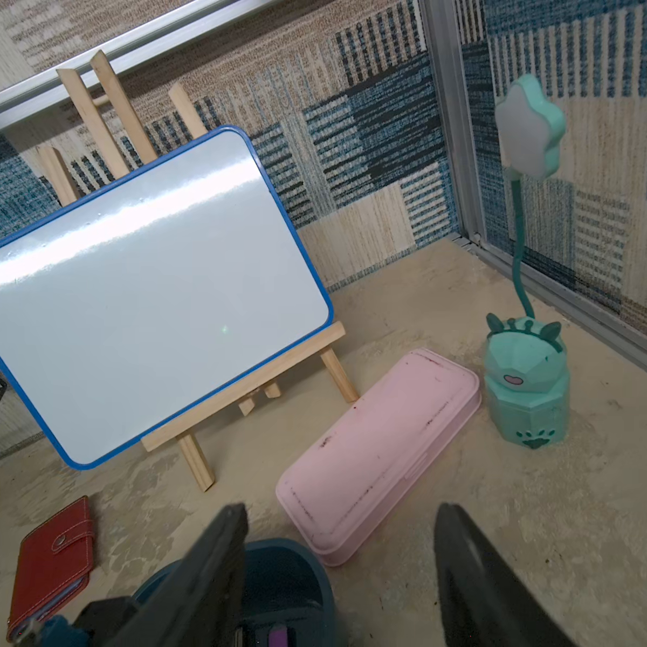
[request] Give the lateral move that would center the gripper on the pink case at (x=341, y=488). Use a full sentence.
[reply] Centering the tool tip on the pink case calls for a sideways translation of 0.1 centimeters to the left.
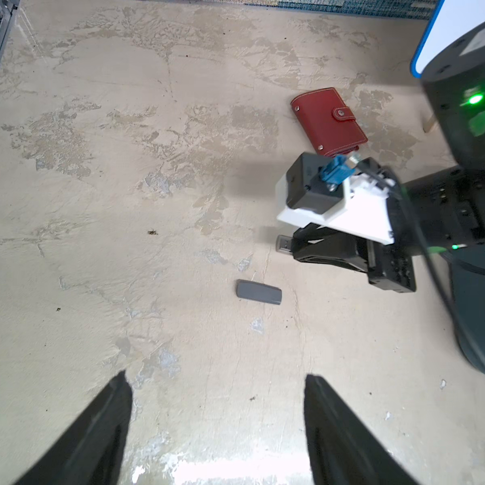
[request] Give the lateral move that would center the gripper on the white label at (x=484, y=36). Use a full sentence.
[reply] Centering the tool tip on the white label at (x=484, y=36) calls for a sideways translation of 13.5 centimeters to the right.
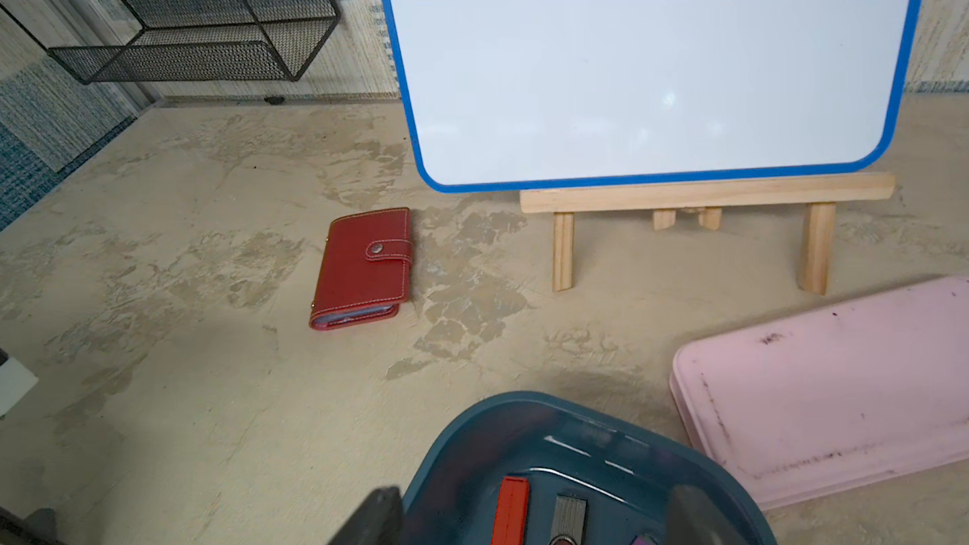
[request] Give the lateral move that would center the gripper on the pink case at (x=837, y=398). Use a full sentence.
[reply] Centering the tool tip on the pink case calls for a sideways translation of 16.6 centimeters to the right.
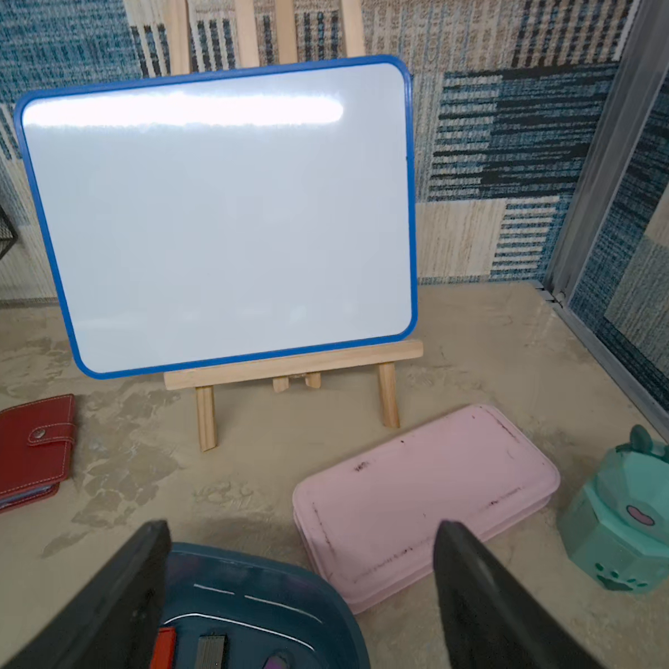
[request] Give the lateral move that would center the gripper on the pink case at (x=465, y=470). Use a full sentence.
[reply] Centering the tool tip on the pink case calls for a sideways translation of 12.9 centimeters to the right.
